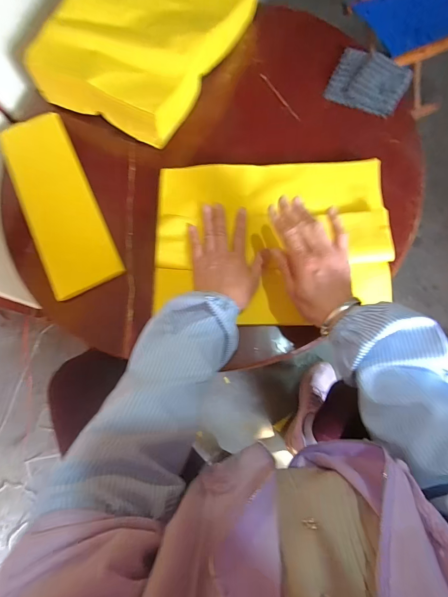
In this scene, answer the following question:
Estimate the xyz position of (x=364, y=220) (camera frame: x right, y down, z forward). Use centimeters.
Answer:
(22.2, -12.4, 49.2)

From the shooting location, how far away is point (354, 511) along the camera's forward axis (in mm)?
254

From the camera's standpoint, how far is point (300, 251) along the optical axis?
38.1cm

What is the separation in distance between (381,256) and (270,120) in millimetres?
326

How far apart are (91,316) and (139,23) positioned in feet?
1.67

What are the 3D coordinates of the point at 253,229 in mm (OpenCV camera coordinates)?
(47, -110, 497)

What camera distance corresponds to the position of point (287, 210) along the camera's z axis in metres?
0.42

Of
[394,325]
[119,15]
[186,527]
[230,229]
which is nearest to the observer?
[186,527]

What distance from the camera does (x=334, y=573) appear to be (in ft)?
0.68

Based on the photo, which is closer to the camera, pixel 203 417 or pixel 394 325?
pixel 394 325

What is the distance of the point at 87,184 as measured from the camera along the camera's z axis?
55.6cm

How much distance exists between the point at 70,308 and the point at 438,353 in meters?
0.49

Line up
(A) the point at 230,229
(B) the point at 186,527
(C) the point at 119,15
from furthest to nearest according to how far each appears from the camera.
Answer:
(C) the point at 119,15
(A) the point at 230,229
(B) the point at 186,527

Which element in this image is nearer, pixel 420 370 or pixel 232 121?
pixel 420 370

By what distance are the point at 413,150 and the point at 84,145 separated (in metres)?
0.57

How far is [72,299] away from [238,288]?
26.6 cm

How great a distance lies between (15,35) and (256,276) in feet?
2.10

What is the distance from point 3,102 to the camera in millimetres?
633

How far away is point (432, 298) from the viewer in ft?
3.18

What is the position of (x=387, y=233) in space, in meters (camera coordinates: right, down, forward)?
(0.244, -0.098, 0.465)

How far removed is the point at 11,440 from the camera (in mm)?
946

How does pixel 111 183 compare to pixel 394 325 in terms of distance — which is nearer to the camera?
pixel 394 325
